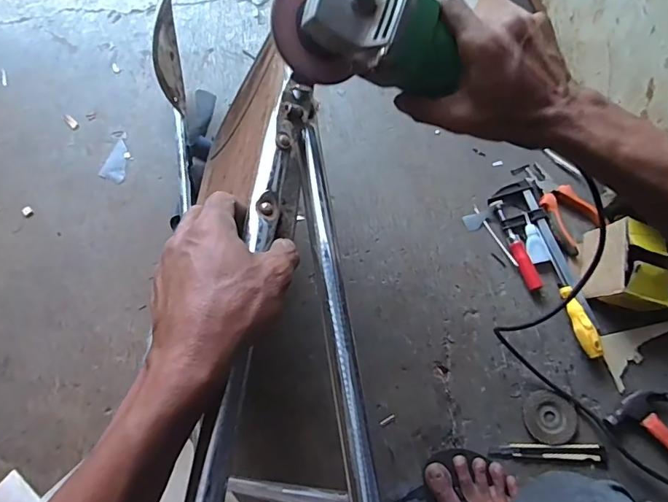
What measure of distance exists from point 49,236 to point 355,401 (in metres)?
0.659

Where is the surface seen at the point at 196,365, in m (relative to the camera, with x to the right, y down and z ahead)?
(-0.074, 0.061, 0.243)

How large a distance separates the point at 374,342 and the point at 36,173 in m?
0.648

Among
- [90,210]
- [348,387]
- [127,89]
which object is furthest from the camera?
[127,89]

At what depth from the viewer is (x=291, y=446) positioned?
608 millimetres

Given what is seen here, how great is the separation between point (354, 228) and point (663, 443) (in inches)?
21.13

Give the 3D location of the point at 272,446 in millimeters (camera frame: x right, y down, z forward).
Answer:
(-83, 267, 612)

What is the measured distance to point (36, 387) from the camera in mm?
673

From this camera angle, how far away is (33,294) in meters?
0.715

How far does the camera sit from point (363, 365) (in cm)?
66.5

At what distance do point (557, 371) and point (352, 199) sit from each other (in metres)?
0.410

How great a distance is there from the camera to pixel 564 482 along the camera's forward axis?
0.281 meters

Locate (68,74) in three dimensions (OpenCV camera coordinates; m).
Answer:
(-0.496, -0.328, 0.850)

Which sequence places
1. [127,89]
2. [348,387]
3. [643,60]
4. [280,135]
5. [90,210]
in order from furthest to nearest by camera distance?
[127,89] → [90,210] → [643,60] → [280,135] → [348,387]

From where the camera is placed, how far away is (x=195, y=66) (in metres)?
0.847

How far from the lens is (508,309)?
688mm

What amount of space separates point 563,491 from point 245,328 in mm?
216

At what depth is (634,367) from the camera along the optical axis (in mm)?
657

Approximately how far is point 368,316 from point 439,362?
0.126 meters

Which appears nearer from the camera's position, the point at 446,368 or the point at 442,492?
the point at 442,492

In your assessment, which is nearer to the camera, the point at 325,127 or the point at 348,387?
the point at 348,387

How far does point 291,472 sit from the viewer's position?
59.9 centimetres
